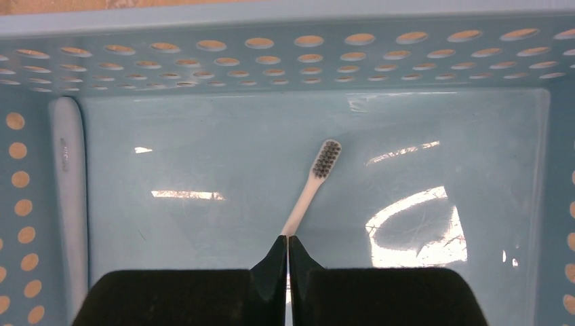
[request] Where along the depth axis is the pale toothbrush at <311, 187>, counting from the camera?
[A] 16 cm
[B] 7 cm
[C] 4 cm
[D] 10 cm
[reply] A
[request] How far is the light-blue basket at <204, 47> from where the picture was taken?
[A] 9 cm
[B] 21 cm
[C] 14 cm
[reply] A
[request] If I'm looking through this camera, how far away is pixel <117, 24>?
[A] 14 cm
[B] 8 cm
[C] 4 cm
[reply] B
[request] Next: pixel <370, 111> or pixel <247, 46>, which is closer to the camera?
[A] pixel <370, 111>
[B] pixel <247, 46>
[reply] B
